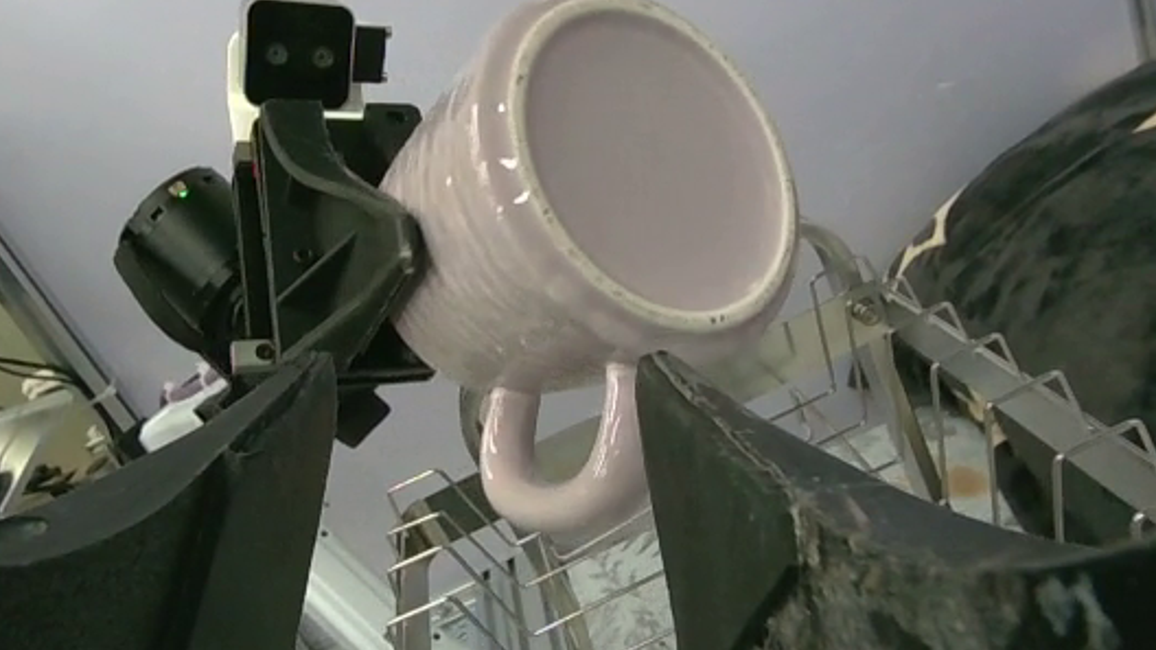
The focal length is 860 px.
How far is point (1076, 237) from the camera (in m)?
0.562
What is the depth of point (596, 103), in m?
0.215
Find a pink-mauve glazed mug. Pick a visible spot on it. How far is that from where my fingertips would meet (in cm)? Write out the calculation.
Where the fingertips would meet: at (487, 369), depth ≈ 14.9 cm
Pink-mauve glazed mug: at (598, 191), depth ≈ 20.6 cm
Forward = object depth − fingertip depth = 20.6 − 14.9 = 5.7 cm
Right of the fingertips ≈ 2.6 cm
Down from the fingertips ≈ -3.5 cm
Total distance = √(forward² + right² + down²) = √(5.7² + 2.6² + (-3.5)²) = 7.2 cm
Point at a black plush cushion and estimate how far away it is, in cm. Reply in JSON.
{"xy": [1056, 252], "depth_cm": 57.1}
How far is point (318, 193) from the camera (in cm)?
27.9
